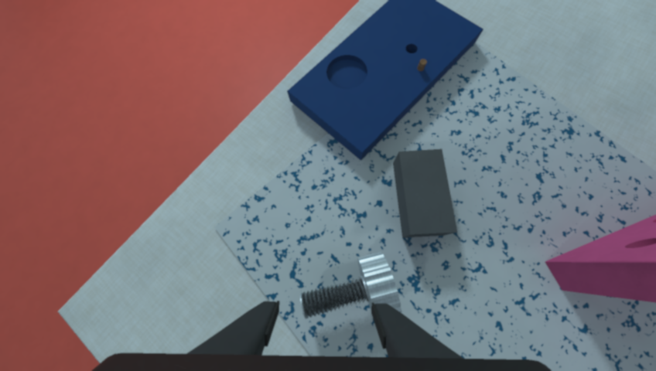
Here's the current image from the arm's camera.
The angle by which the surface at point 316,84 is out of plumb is 90 degrees.
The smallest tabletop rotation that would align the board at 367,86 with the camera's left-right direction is 46 degrees.
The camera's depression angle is 73 degrees.
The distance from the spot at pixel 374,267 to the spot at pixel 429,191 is 6 cm.
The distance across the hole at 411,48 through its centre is 1 cm.
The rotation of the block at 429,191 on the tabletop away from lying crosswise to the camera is 87 degrees.
